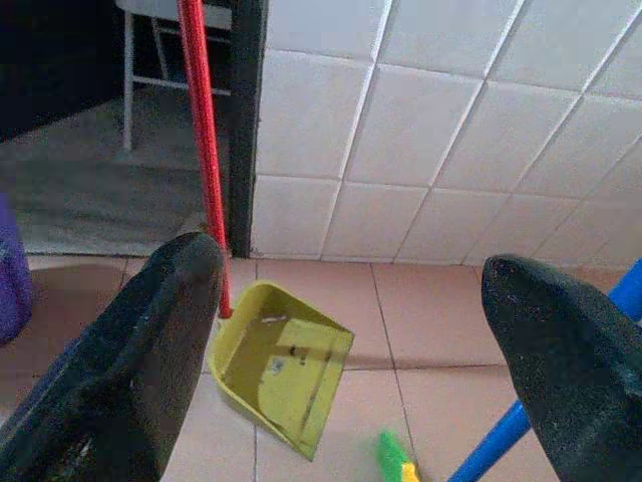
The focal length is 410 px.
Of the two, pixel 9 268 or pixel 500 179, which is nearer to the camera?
pixel 9 268

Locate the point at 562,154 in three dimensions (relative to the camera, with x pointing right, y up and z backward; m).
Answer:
(0.462, 0.168, -0.788)

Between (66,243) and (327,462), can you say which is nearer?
(327,462)

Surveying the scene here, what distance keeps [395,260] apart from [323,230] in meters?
0.228

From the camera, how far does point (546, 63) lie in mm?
622

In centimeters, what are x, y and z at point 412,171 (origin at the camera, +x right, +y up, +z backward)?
(17.2, 13.5, -79.3)

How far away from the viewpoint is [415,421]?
0.796m

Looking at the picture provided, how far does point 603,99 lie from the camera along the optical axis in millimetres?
690

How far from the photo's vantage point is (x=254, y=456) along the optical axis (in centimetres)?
70.6

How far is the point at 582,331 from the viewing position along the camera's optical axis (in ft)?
0.218

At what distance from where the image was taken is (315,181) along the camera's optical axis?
793 millimetres

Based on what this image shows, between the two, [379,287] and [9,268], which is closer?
[9,268]

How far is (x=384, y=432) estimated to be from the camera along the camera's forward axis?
30.31 inches

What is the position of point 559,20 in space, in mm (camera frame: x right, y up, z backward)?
(330, 309, -569)

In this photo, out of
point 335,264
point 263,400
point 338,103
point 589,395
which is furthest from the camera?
point 335,264

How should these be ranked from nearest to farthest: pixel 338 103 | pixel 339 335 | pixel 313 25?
pixel 313 25 → pixel 338 103 → pixel 339 335

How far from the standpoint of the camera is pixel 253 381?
78.0cm

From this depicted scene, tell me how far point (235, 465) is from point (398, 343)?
1.330 ft

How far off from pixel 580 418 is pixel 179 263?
7.4cm

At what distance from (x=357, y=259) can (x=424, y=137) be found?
1.264 ft

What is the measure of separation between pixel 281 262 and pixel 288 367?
0.257 m

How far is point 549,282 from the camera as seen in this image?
7.7 cm

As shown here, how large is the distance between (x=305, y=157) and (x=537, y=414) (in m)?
0.695
